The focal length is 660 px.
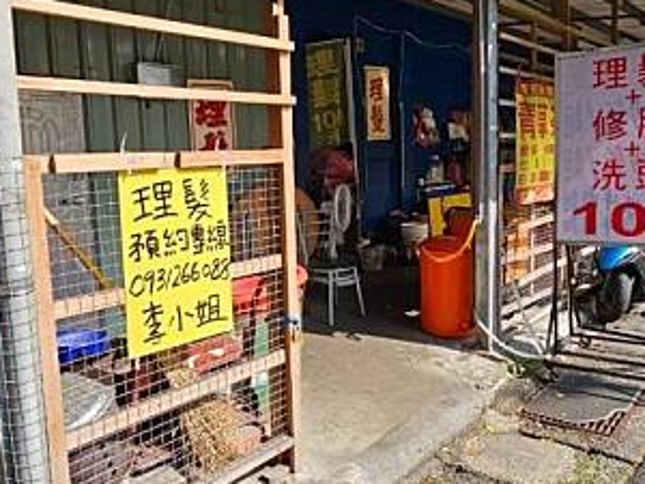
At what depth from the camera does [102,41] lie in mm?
4651

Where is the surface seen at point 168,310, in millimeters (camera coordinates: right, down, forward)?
(-620, 277, 2738)

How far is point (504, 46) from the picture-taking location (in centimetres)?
890

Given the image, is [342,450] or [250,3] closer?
[342,450]

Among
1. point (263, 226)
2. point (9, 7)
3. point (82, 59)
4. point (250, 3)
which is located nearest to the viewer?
point (9, 7)

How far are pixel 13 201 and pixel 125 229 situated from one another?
0.43m

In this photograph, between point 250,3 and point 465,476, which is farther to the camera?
point 250,3

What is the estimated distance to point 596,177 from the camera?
458 cm

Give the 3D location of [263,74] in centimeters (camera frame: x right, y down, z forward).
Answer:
(-52, -152, 594)

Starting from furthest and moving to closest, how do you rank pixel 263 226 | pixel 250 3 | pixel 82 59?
1. pixel 250 3
2. pixel 82 59
3. pixel 263 226

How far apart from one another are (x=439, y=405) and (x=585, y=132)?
2.18 meters

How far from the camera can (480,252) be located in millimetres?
5067

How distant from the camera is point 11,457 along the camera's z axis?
2354mm

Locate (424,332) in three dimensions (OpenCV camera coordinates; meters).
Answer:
(0.87, 0.76, 5.56)

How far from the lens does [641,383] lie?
4819 mm

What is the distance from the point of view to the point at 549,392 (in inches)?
184

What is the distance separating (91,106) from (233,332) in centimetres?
227

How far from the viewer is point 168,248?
8.86 ft

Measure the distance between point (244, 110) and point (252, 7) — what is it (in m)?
0.87

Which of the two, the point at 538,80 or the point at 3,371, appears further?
the point at 538,80

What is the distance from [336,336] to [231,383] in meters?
2.49

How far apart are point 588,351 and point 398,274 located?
2952 millimetres

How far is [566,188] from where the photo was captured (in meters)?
4.73
